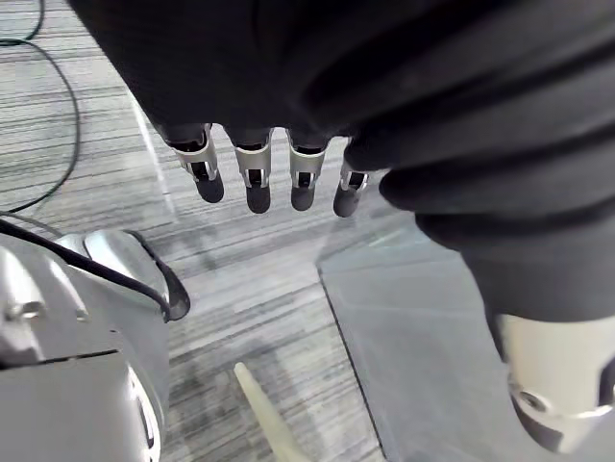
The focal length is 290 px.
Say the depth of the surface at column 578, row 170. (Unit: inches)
2.0in
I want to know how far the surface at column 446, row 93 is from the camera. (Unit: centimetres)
5.2cm
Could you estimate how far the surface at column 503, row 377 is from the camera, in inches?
14.9in
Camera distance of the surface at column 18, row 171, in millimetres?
470mm
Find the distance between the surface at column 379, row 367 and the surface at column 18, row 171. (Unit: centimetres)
73.3cm
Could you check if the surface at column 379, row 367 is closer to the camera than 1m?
yes
